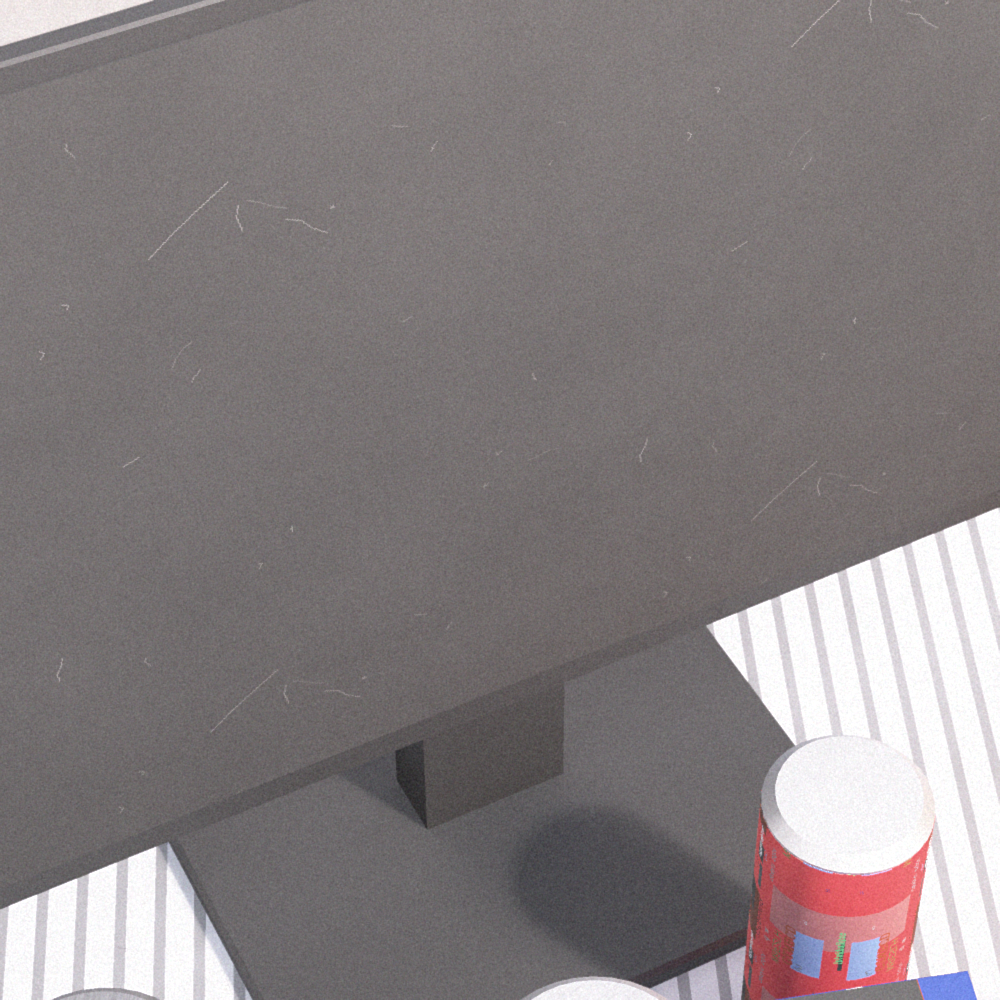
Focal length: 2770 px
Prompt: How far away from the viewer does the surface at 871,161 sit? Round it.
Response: 85cm.

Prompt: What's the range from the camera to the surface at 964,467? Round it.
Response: 98cm.

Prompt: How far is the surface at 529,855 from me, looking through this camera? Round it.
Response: 98cm.

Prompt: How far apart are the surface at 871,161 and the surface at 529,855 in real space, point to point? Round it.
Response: 29cm.

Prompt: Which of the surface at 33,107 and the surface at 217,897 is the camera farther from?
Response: The surface at 217,897.

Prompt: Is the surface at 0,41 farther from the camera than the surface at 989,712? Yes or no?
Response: Yes.

